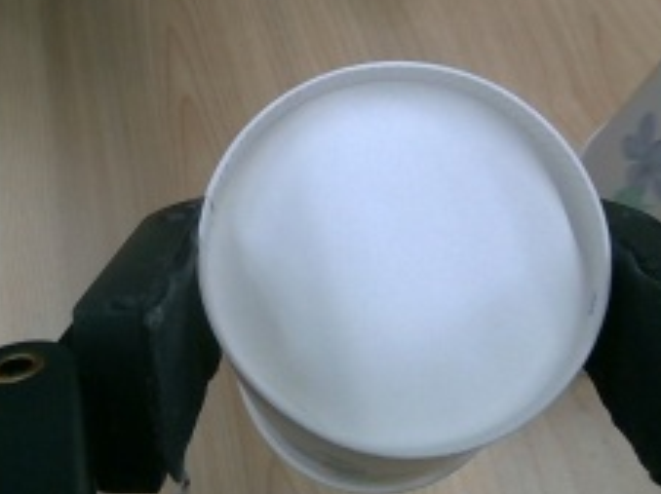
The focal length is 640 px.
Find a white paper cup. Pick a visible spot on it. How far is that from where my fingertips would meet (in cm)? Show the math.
Where the fingertips would meet: pixel (391, 247), depth ≈ 11.2 cm
White paper cup: pixel (405, 235), depth ≈ 9.1 cm
Forward = object depth - fingertip depth = 9.1 - 11.2 = -2.1 cm
Right of the fingertips ≈ 0.0 cm
Down from the fingertips ≈ -0.3 cm
Straight-line distance = √(forward² + right² + down²) = √((-2.1)² + 0.0² + (-0.3)²) = 2.1 cm
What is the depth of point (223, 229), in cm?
9.1
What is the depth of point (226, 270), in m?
0.088
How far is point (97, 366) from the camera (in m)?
0.071
